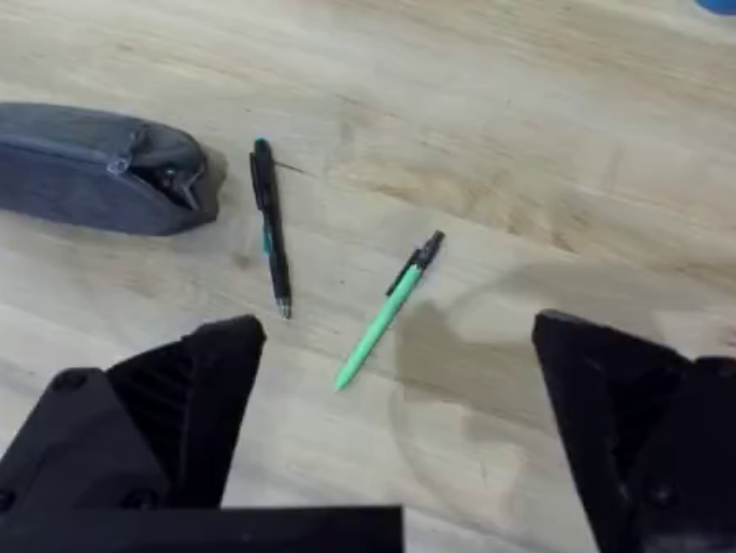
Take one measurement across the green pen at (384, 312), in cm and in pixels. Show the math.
Physical span: about 14.6 cm
Endpoints: (335, 388), (439, 231)
Span in the image = sqrt((439 - 335)^2 + (388 - 231)^2) = 188 px
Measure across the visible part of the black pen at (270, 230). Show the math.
Physical span: about 14.0 cm
Endpoints: (259, 140), (282, 316)
Span in the image = sqrt((282 - 259)^2 + (316 - 140)^2) = 177 px
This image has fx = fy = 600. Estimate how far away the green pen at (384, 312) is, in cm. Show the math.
Depth = focal length * physical span / span in the image = 600 * 14.6 / 188 = 46.6 cm
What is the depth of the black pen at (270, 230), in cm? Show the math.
Depth = focal length * physical span / span in the image = 600 * 14.0 / 177 = 47.5 cm
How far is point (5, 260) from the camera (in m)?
0.511
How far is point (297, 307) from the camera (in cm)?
47.8
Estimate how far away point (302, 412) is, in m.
0.475
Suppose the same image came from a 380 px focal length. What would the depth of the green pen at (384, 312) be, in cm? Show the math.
Depth = focal length * physical span / span in the image = 380 * 14.6 / 188 = 29.5 cm
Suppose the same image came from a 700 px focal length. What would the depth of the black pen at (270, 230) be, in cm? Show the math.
Depth = focal length * physical span / span in the image = 700 * 14.0 / 177 = 55.4 cm
